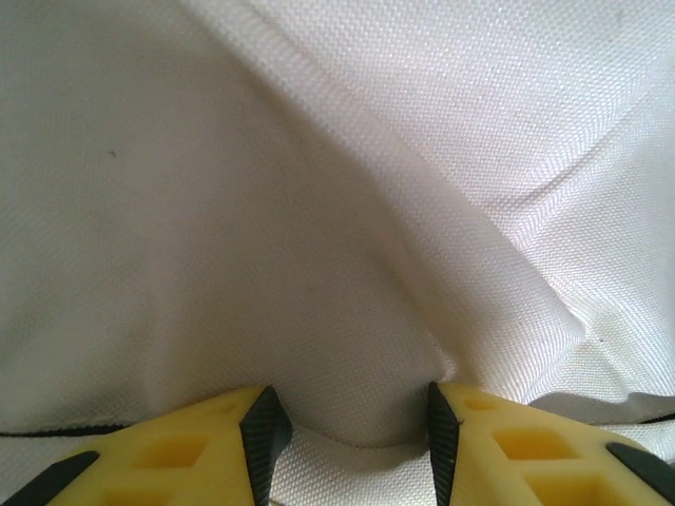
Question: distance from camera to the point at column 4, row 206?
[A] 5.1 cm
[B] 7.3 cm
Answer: B

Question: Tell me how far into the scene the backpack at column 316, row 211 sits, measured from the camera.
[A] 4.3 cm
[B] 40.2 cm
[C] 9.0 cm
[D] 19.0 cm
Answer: C

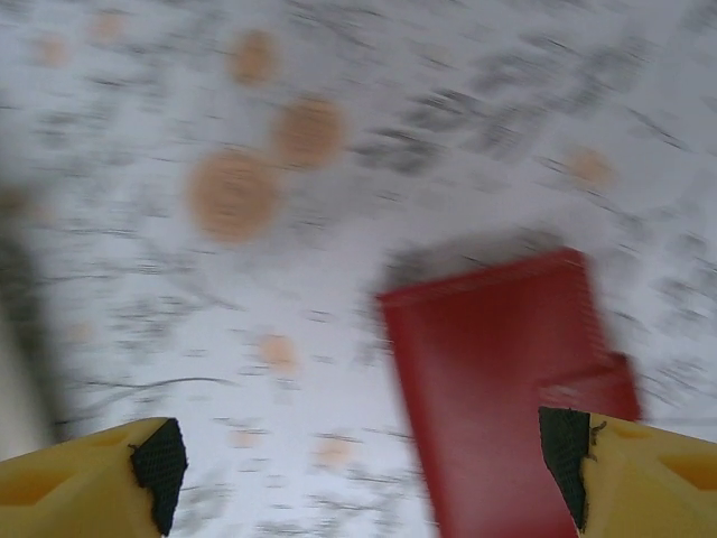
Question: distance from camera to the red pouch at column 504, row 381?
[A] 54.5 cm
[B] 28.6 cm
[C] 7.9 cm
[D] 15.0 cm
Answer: D

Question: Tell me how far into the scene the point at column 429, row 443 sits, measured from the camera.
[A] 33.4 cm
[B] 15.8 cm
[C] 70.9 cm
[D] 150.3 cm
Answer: B

